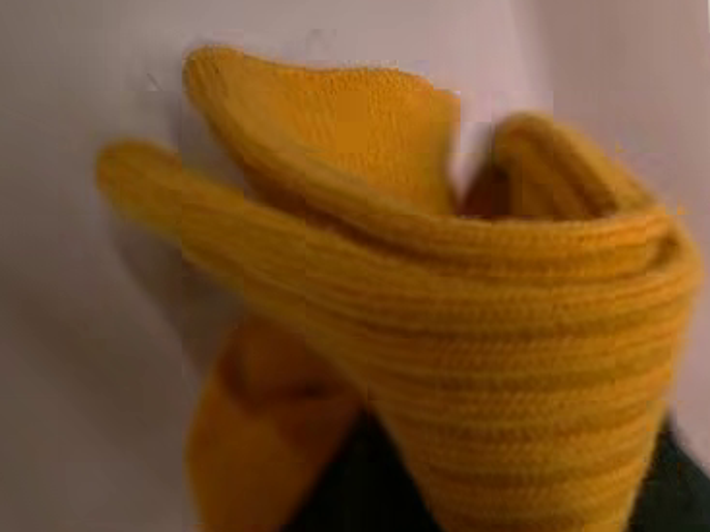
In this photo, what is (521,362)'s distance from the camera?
5.2cm

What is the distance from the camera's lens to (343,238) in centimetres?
6.4

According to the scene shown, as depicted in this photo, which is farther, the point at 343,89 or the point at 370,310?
the point at 343,89

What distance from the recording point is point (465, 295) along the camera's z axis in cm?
5.4

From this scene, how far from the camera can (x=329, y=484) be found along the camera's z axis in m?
0.061

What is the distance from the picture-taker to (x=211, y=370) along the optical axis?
0.390 feet

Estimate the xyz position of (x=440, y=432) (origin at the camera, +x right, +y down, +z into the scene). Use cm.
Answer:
(0.6, 1.2, 5.5)

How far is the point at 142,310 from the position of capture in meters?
0.124

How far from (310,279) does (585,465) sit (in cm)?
2.6

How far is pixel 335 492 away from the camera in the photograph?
0.060 m

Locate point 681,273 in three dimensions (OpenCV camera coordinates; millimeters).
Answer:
(27, 1, 60)

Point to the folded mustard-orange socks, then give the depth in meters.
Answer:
(449, 347), 0.054 meters

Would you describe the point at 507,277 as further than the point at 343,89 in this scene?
No

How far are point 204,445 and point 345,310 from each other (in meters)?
0.056

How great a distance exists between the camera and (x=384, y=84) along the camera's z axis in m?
0.133

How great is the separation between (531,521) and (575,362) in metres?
0.012

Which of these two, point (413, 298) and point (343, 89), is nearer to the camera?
point (413, 298)

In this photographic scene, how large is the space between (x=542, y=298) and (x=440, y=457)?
14 mm
